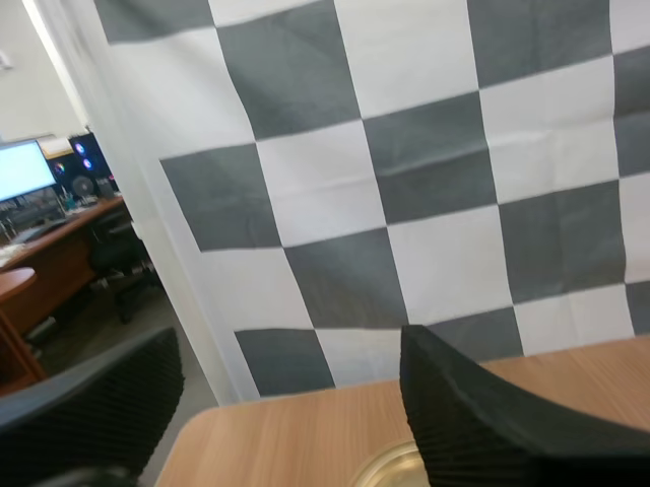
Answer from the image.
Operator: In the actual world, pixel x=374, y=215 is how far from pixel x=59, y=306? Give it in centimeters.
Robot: I'd say 322.8 centimeters.
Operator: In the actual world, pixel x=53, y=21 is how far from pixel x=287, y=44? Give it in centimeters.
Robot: I'd say 30.0 centimeters.
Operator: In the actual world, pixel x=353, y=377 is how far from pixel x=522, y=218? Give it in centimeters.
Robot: I'd say 37.0 centimeters.
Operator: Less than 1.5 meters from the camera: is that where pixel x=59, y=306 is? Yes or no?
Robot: no
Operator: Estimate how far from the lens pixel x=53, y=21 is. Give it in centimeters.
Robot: Approximately 50.2 centimeters.
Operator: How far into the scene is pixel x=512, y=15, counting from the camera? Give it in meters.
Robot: The depth is 0.480 meters.
